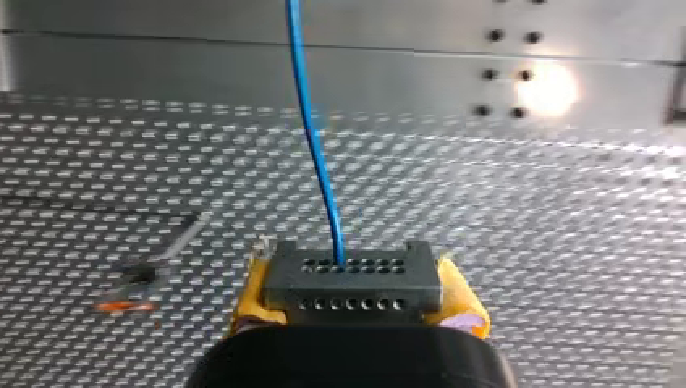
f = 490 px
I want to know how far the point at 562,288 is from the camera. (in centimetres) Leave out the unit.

47.0

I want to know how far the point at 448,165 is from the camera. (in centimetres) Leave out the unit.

43.5

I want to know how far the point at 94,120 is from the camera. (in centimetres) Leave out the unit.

43.0

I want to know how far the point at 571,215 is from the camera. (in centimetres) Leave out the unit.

44.7

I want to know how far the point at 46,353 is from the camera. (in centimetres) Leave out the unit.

50.3

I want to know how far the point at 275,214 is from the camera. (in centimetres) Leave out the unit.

45.2

